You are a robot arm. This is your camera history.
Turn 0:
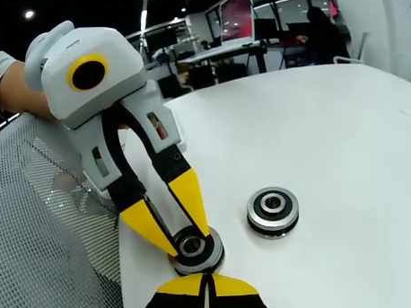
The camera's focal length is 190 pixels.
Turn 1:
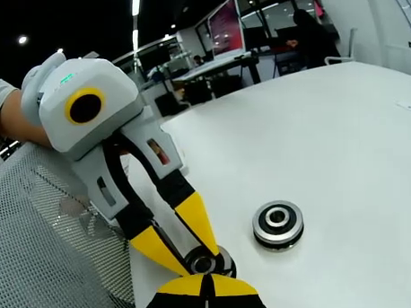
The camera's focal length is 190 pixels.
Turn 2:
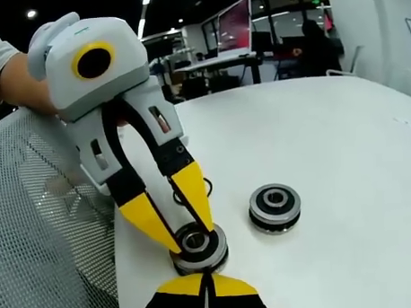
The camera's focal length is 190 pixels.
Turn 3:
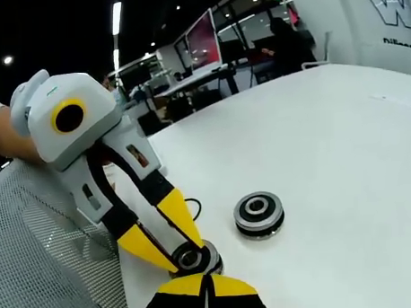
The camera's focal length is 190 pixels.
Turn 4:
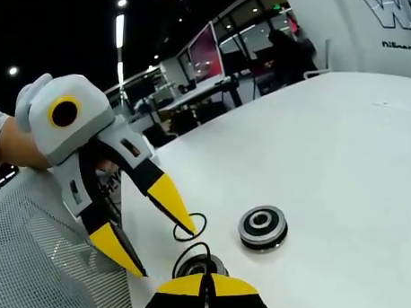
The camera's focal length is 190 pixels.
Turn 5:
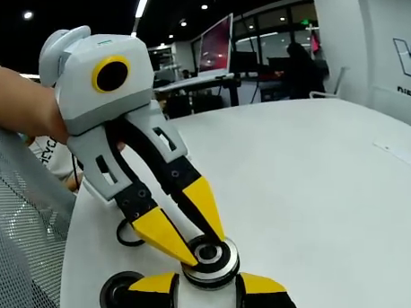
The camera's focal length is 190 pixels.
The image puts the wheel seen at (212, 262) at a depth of 113 millimetres.
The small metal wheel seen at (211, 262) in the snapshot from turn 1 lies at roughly 122 millimetres from the camera.
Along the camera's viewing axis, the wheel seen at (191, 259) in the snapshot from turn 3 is 126 millimetres out.
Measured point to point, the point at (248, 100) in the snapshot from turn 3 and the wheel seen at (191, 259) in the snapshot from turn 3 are 500 millimetres apart.
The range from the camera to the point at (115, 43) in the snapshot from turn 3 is 3340 millimetres.
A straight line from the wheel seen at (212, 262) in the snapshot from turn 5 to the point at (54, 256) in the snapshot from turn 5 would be 189 millimetres long.
